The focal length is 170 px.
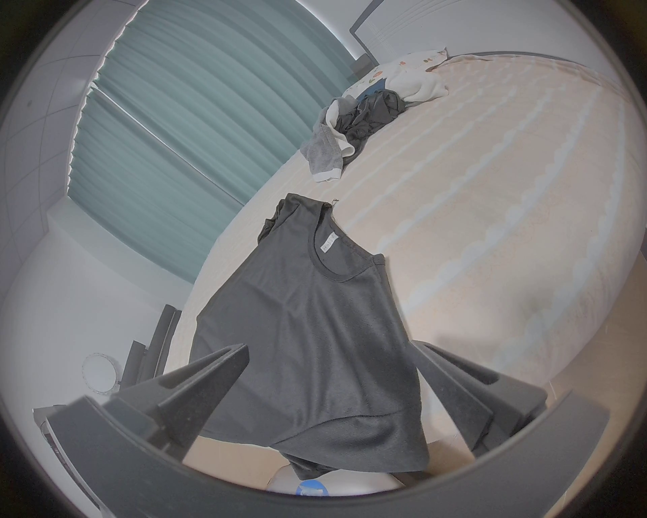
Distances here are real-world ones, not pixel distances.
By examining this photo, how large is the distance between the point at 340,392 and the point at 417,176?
268 mm

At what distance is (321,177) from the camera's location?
1.383 ft

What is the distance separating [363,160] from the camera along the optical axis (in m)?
0.347

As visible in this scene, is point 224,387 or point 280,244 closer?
point 224,387

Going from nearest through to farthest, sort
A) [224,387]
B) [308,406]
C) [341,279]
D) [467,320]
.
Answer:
[224,387], [467,320], [308,406], [341,279]

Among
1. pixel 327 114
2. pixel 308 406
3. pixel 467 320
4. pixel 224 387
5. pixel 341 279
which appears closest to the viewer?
pixel 224 387

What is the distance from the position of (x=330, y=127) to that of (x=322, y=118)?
34mm

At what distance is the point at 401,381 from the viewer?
0.335 feet

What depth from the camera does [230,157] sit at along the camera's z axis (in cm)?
103.0

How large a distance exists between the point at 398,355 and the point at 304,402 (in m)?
0.103

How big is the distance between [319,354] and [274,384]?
75mm

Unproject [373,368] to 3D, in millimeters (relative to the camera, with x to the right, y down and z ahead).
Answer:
(40, 87, 122)

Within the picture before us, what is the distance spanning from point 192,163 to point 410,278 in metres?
1.819

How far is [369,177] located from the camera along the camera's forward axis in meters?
0.293

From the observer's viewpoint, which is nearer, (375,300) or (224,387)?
(224,387)

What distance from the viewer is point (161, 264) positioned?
1.846 meters

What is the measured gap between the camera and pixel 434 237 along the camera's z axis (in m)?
0.151

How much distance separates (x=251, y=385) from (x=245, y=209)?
1.166m

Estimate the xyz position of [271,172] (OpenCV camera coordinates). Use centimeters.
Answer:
(-38.4, -64.0, 119.5)

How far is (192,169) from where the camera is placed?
1.245m

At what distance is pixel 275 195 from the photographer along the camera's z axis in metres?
0.715

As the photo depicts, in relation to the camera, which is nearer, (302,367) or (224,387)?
(224,387)

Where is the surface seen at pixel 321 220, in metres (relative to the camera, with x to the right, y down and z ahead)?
(-0.003, -0.069, 0.315)
